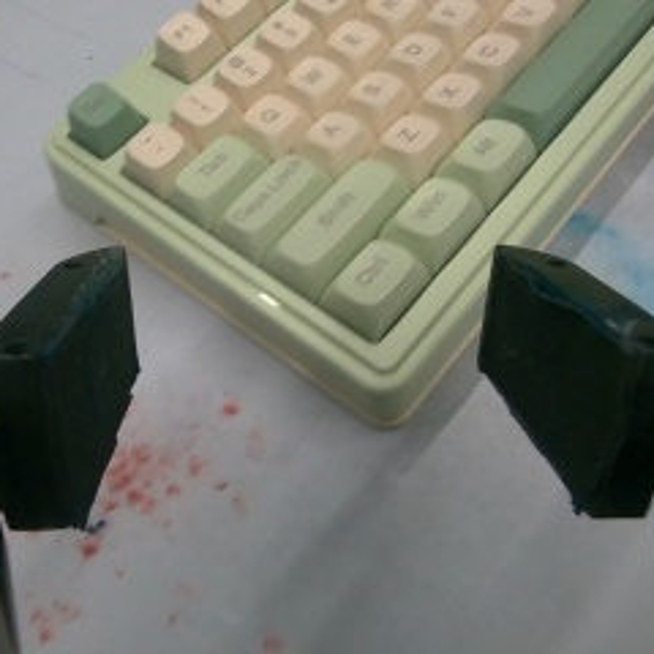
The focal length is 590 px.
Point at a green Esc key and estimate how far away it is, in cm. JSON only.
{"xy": [107, 121], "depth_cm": 17.5}
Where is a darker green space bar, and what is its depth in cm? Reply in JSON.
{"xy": [589, 47], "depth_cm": 16.1}
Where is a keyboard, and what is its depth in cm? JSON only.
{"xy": [328, 143], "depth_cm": 16.0}
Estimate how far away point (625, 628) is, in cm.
11.9
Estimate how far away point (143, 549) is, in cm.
14.8
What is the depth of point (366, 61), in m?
0.176
